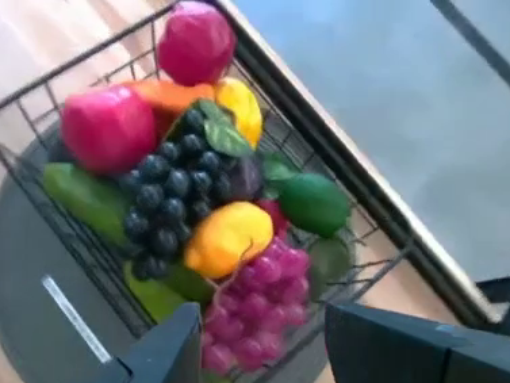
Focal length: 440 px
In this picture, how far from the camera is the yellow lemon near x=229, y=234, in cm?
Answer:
30.9cm.
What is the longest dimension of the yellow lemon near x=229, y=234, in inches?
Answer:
2.8in.
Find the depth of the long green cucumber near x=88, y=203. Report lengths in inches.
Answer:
13.0in.
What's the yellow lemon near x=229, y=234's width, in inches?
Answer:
1.6in.
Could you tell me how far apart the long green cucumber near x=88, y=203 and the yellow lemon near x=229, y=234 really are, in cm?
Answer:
11.0cm.
